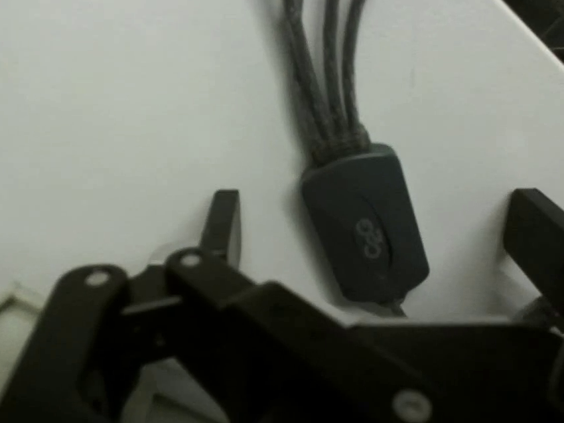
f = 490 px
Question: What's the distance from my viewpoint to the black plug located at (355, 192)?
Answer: 5.3 inches

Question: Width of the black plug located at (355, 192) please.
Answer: 1.1 inches

